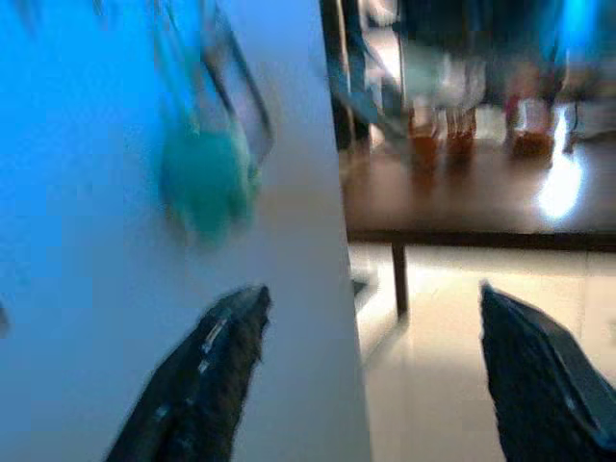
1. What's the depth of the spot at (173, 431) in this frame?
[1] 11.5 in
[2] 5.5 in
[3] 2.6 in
3
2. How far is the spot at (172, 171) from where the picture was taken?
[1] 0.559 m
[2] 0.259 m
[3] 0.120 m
2
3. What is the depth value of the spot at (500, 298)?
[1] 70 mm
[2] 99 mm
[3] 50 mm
2
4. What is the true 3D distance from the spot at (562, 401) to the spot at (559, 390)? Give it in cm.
0.2 cm
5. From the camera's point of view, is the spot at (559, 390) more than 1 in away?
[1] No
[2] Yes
2
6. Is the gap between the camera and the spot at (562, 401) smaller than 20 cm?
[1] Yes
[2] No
1
